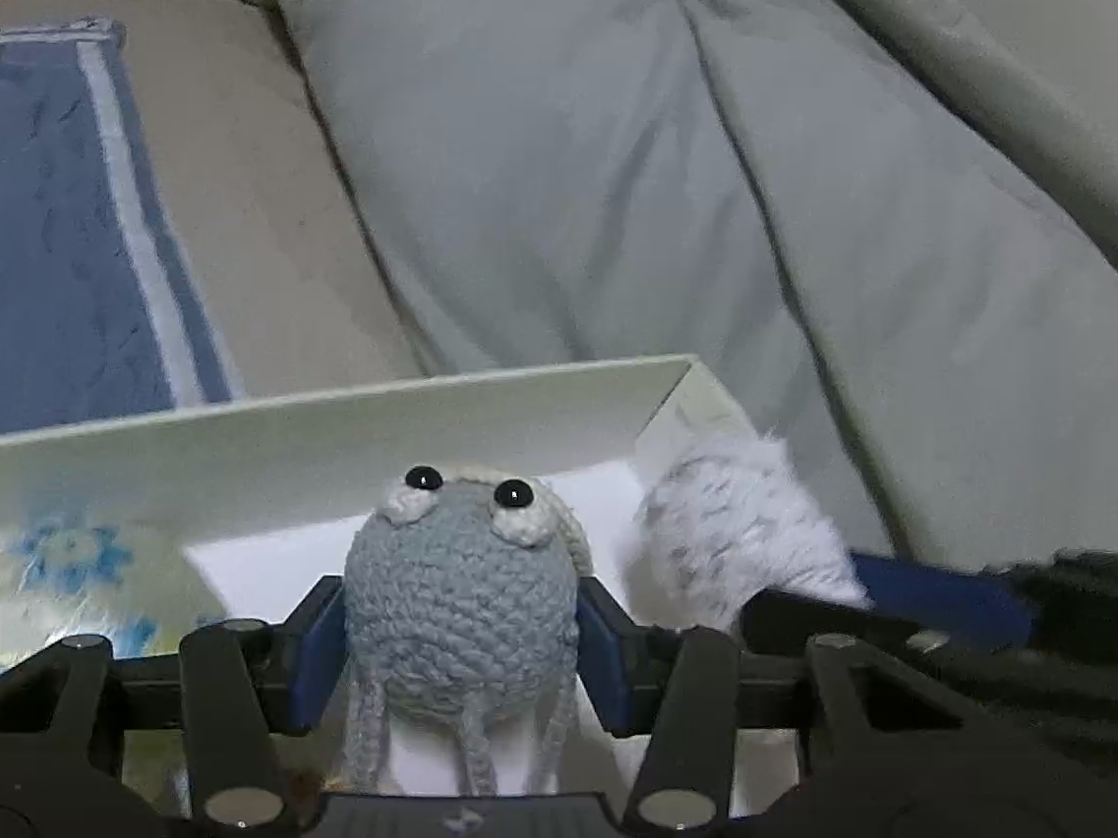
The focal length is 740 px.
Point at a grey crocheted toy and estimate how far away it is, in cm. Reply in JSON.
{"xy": [459, 590], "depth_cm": 12.4}
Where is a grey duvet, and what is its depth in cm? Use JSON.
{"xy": [601, 36], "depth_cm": 29.8}
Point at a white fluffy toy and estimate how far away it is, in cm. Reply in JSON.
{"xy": [721, 529], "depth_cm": 17.4}
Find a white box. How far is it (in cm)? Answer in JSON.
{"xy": [267, 488], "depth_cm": 17.5}
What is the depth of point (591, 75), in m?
0.281
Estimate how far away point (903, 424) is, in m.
0.196
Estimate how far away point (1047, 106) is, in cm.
33.3
